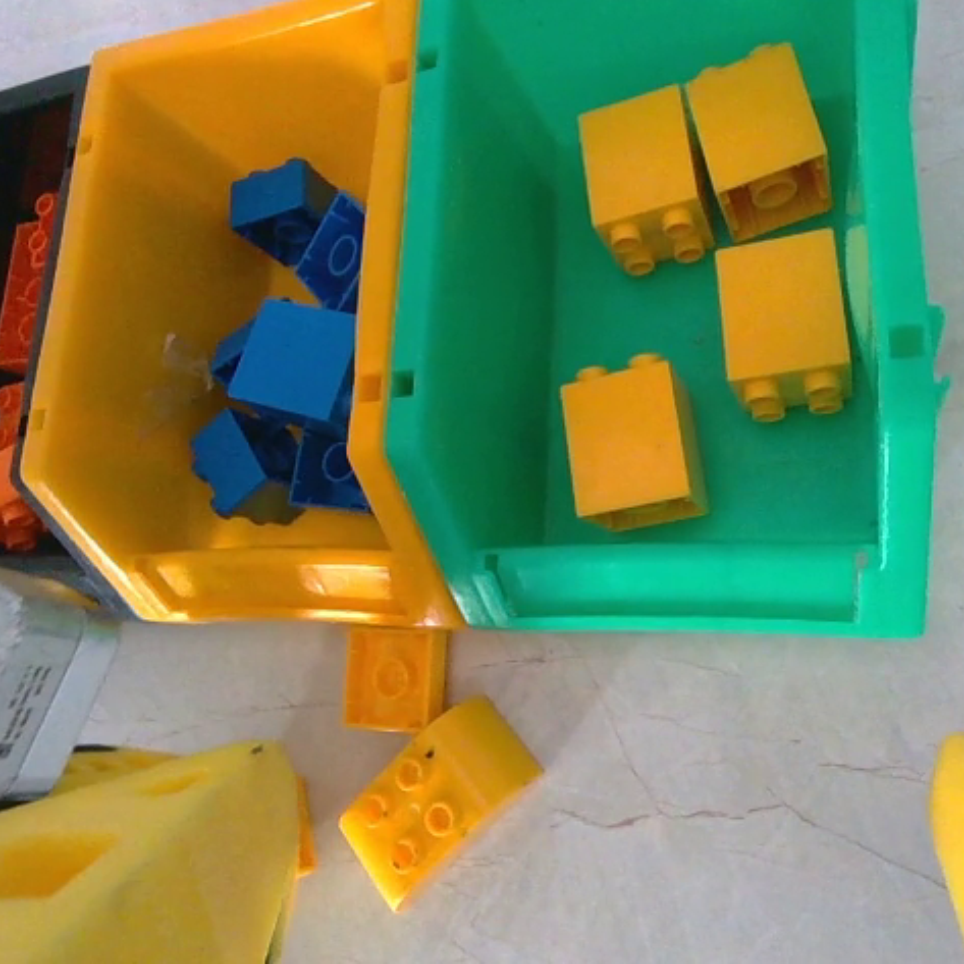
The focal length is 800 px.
Putting the square yellow brick seen at (755, 117) into the spot the yellow plastic brick seen at (465, 765) currently occupies means moving it which way in the image, left or right? -> left
If the image is covered over from the bottom upward, is the square yellow brick seen at (755, 117) hidden before the yellow plastic brick seen at (465, 765)? -> no
If you widened the canvas to add room next to the yellow plastic brick seen at (465, 765) on the side away from the square yellow brick seen at (755, 117), which edge would you extend, left or right? -> left
Is the yellow plastic bin seen at (192, 109)'s pixel x-coordinate greater than half the image width? -> no
